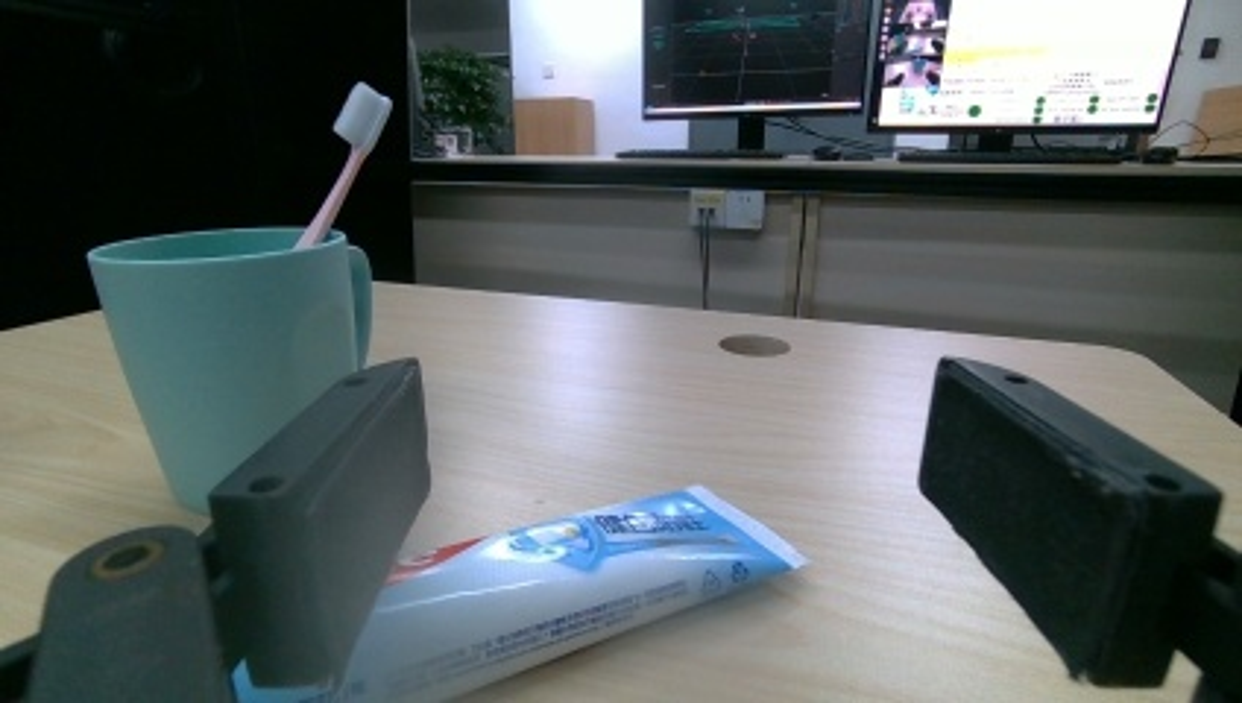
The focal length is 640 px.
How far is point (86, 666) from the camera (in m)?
0.04
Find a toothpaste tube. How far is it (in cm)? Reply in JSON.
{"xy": [587, 572], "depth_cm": 17.5}
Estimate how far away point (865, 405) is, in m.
0.35
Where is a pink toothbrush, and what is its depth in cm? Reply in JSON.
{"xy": [361, 115], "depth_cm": 27.7}
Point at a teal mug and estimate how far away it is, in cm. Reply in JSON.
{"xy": [229, 358], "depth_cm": 22.0}
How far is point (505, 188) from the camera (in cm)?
160.9
